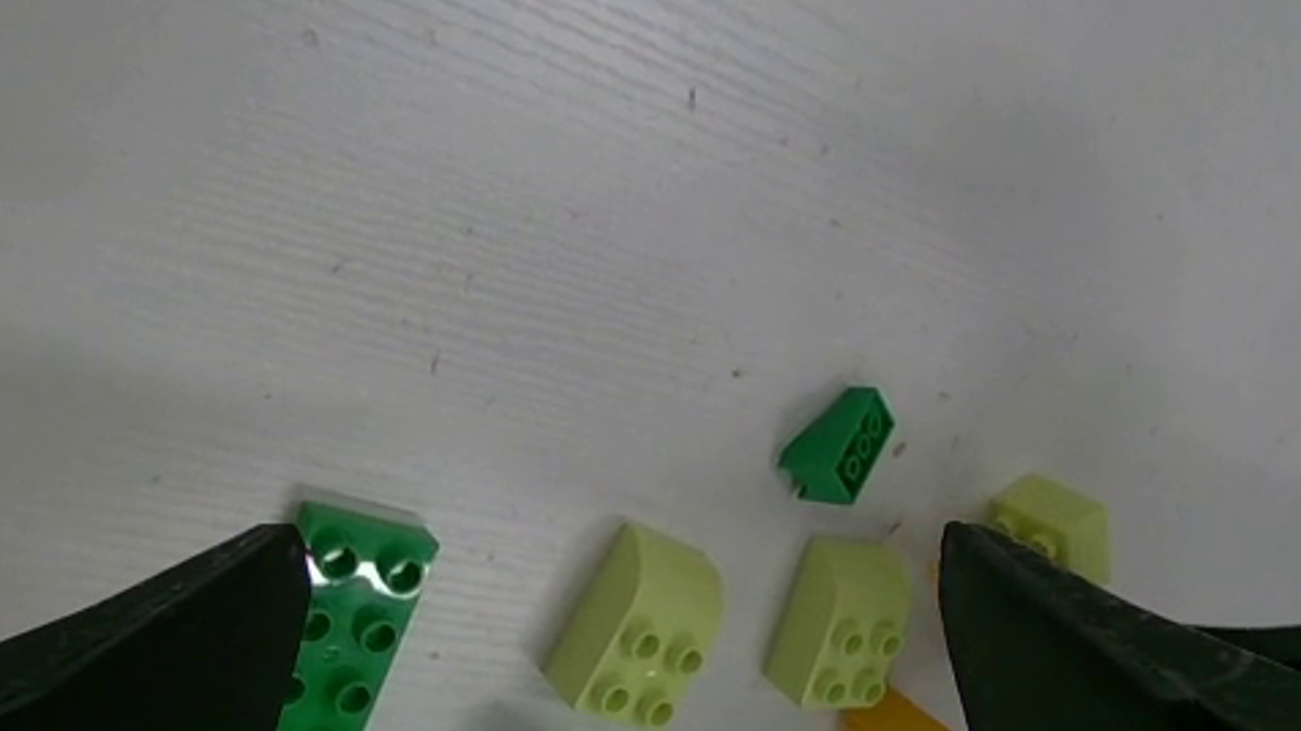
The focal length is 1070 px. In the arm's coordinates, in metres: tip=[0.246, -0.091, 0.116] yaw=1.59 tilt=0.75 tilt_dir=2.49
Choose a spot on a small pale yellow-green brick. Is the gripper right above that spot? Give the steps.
Small pale yellow-green brick: at (645, 620)
Spot straight below the gripper: (386, 370)
Error right in the picture: about 0.057 m
Error up in the picture: about -0.071 m
Picture right, in the arm's axes = (cos(yaw), sin(yaw)) = (cos(1.59), sin(1.59)) = (-0.019, 1.000)
Picture up, in the arm's axes = (-sin(yaw), cos(yaw)) = (-1.000, -0.019)
Move = error right * picture right + error up * picture up = 0.057 * (-0.019, 1.000) + (-0.071) * (-1.000, -0.019) = (0.070, 0.058) m
Goal = tip + move = (0.246, -0.091) + (0.070, 0.058) = (0.316, -0.033) m
Distance to move = sqrt(0.070^2 + 0.058^2) = 0.091 m
Lined up (within 0.02 m)? 0.091 >= 0.02, so no
